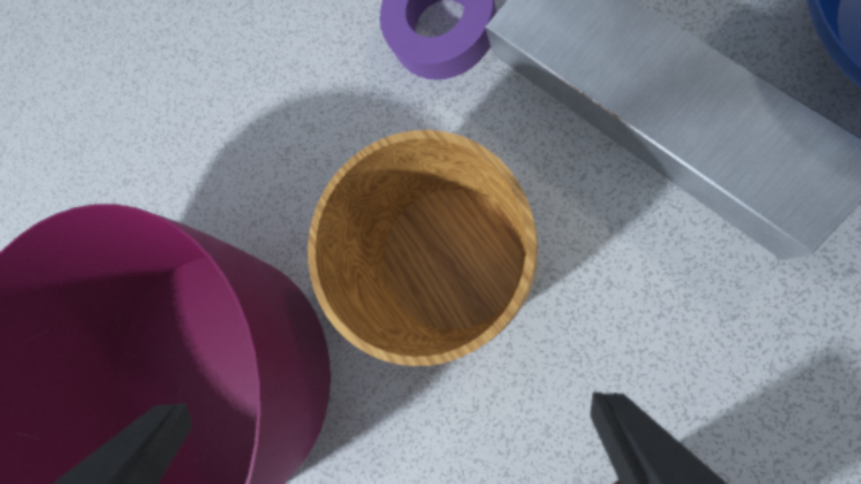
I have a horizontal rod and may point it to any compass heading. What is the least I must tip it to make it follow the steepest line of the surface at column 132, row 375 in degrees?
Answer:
0
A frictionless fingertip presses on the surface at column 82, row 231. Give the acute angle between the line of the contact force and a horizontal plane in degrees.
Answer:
7
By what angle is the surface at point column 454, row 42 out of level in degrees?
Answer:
0
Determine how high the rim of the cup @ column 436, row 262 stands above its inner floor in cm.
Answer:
6
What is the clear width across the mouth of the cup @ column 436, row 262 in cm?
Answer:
9
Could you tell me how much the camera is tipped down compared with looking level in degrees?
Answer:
73
